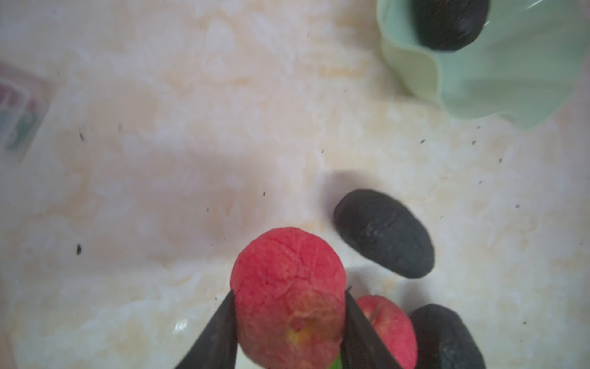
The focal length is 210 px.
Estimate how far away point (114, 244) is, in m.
0.15
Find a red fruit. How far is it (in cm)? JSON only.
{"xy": [287, 283], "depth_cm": 7.7}
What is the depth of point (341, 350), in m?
0.08
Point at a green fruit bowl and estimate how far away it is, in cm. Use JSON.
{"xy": [511, 76], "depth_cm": 21.3}
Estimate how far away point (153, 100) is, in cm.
16.9
